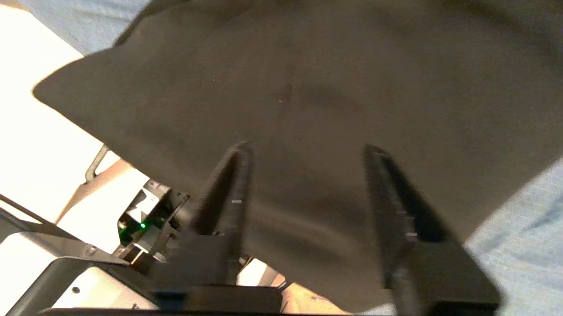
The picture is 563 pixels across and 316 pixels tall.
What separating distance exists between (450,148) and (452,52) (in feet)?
0.18

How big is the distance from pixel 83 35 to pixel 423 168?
29.4 cm

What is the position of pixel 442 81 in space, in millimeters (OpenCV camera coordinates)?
(92, -45, 161)

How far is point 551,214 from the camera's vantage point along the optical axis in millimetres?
262

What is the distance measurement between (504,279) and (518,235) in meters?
0.06

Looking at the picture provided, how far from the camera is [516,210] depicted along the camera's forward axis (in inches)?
10.33

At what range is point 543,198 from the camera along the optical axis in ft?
0.84

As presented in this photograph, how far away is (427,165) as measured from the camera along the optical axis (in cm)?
16.9

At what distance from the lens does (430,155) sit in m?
0.17

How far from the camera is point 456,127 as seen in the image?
0.536ft

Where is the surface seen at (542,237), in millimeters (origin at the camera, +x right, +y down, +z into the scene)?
(251, 76, 271)

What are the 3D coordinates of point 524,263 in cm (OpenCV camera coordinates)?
(24.6, 10.7, 28.4)

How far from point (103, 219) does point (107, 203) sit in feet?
0.16

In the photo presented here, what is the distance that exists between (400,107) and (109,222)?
843 millimetres

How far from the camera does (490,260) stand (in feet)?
0.94

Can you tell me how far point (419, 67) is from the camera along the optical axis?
161 mm

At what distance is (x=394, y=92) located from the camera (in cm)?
16.6
